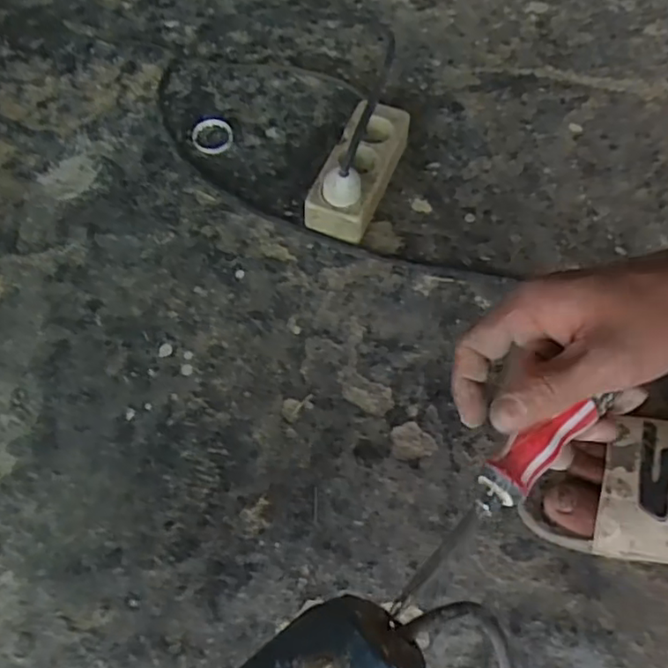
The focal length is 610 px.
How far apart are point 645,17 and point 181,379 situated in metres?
0.705

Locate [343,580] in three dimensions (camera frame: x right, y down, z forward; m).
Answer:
(0.007, 0.182, 0.451)

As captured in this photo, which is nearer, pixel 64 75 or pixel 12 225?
pixel 12 225

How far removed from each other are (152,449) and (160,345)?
9.2cm

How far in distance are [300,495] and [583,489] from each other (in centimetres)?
21.3

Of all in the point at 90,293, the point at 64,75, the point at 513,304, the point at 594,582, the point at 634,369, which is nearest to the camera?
the point at 634,369

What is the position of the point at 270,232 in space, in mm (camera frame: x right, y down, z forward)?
(-61, -99, 593)

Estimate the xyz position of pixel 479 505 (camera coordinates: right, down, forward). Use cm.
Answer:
(6.6, 7.8, 27.7)

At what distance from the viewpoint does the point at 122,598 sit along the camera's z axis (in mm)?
451

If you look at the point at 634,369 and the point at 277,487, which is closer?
the point at 634,369

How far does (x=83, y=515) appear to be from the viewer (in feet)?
1.566

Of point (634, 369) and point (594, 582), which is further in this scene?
point (594, 582)

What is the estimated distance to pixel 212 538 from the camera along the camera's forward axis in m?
0.465

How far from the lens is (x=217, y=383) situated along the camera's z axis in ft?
1.718

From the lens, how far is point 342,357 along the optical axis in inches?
21.06

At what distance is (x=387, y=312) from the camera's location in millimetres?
552

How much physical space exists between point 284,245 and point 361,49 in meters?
0.299

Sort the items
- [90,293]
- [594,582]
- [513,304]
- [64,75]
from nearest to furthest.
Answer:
[513,304], [594,582], [90,293], [64,75]

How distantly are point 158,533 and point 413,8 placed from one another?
2.197 feet

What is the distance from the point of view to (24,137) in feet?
2.173

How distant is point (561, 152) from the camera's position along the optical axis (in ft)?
2.094

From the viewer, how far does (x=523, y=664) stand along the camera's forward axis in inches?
16.62

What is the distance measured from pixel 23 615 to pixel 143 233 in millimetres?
340
